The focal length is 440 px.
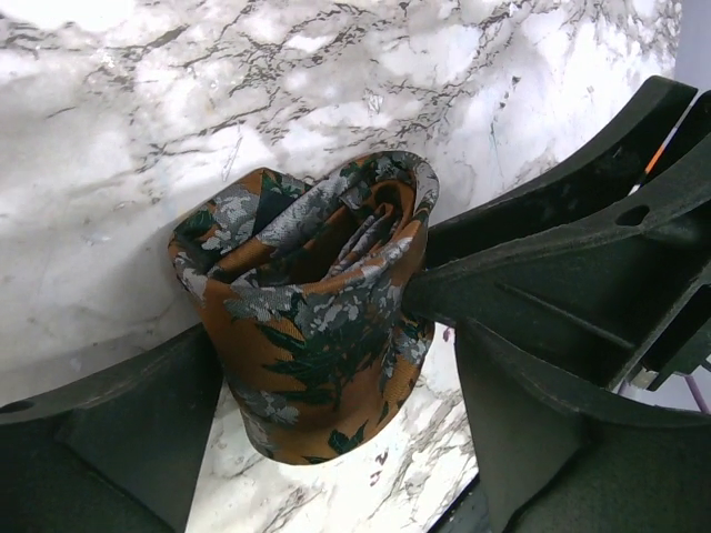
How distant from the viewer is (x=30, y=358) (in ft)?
0.376

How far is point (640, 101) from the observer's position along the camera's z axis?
0.540ft

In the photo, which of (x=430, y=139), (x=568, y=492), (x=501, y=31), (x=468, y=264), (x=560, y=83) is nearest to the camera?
(x=568, y=492)

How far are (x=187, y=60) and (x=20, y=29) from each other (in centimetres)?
3.9

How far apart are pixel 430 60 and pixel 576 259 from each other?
0.118 m

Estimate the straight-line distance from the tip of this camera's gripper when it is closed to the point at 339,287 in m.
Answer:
0.041

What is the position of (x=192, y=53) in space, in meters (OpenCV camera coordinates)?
(-0.049, -0.065, 0.128)

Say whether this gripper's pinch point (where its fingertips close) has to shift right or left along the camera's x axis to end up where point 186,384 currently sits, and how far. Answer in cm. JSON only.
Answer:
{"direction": "left", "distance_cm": 3.9}

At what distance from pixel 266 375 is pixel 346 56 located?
0.123 metres

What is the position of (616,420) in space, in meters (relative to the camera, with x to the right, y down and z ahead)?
(0.037, 0.021, 0.062)

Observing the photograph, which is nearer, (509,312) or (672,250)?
(672,250)

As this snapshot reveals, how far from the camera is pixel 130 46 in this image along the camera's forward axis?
116 millimetres

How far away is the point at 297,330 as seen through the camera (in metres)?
0.109

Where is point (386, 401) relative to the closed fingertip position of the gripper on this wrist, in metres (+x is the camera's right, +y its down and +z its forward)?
(0.016, 0.026, 0.001)

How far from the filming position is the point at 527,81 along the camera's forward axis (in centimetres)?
26.7

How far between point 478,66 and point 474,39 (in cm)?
1.3

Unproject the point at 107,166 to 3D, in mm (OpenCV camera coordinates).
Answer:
(-69, -29, 118)

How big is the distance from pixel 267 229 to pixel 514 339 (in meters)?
0.097

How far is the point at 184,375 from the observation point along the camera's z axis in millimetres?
114

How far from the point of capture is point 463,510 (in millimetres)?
331

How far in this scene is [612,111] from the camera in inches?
14.98

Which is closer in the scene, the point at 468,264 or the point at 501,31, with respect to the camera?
the point at 468,264

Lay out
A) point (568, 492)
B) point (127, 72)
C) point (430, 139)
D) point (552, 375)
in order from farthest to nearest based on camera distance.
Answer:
1. point (430, 139)
2. point (127, 72)
3. point (552, 375)
4. point (568, 492)

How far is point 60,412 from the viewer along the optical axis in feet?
0.230

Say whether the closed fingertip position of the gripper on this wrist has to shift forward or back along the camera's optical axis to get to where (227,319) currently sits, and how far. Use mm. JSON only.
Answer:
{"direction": "back", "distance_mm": 39}

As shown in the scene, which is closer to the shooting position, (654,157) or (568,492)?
(568,492)

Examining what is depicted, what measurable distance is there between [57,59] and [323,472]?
7.42 inches
